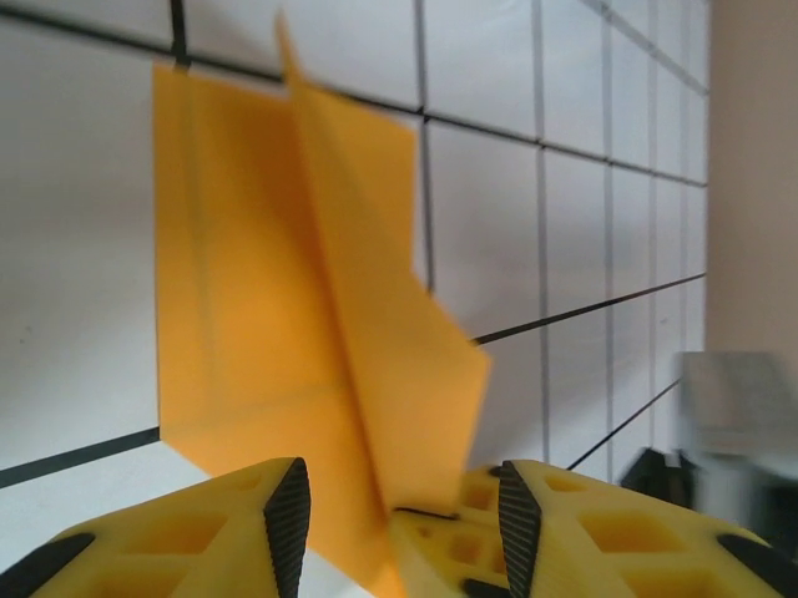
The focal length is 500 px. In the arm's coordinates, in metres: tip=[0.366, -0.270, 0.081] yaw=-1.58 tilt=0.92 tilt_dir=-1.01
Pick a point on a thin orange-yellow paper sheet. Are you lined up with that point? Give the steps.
Thin orange-yellow paper sheet: at (306, 345)
Spot straight below the gripper: (218, 417)
Offset right in the image ≈ 0.030 m
Offset up in the image ≈ 0.018 m
Image right, in the arm's axes = (cos(yaw), sin(yaw)) = (cos(-1.58), sin(-1.58)) = (-0.009, -1.000)
Image up, in the arm's axes = (-sin(yaw), cos(yaw)) = (1.000, -0.009)
Move = offset right × image right + offset up × image up = 0.030 × (-0.009, -1.000) + 0.018 × (1.000, -0.009) = (0.018, -0.030) m
Goal = tip + move = (0.366, -0.270) + (0.018, -0.030) = (0.384, -0.300) m
Length of the move = √(0.018² + (-0.030)²) = 0.035 m
Lined up (within 0.02 m)? 0.035 ≥ 0.02, so no
